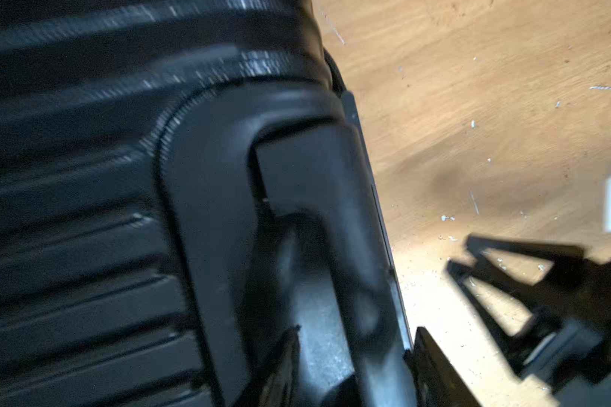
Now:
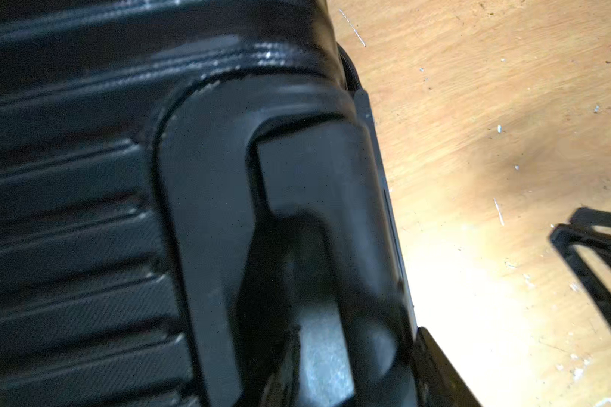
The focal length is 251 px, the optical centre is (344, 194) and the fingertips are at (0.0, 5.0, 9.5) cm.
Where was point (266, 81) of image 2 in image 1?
[263, 88]
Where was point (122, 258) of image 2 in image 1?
[127, 261]
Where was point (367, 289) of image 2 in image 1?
[363, 277]
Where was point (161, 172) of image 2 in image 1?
[164, 177]
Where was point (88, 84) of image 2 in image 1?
[91, 95]
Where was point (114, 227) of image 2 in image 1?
[120, 232]
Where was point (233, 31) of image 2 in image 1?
[229, 41]
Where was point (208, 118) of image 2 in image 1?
[208, 125]
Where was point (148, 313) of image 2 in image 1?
[157, 312]
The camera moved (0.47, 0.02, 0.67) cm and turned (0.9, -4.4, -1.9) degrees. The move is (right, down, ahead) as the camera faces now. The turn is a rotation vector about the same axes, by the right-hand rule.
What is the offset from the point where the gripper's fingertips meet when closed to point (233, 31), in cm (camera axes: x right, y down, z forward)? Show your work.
In image 1: (229, 41)
Lens distortion: small
Corrected for the turn = (229, 41) rotated by (-0.9, 4.4, 1.9) degrees = (257, 48)
Shift in x = 257 - 233 = 24 px
Pixels from centre = 257 - 344 = -87 px
Depth = (focal length * move right - pixels from centre * move ahead) / shift = (251 * 0.47 - (-87) * 0.67) / 24 = (117.97 - (-58.29)) / 24 = 176.26 / 24 = 7.3 cm
Right of the camera ~ -3.3 cm
Down from the camera ~ -4.4 cm
Offset = (right, down, depth) - fingertips = (-3.3, -4.4, 7.3) - (0.0, 5.0, 9.5) = (-3.3, -9.4, -2.2) cm
If I closed now, would that point be between the fingertips? no
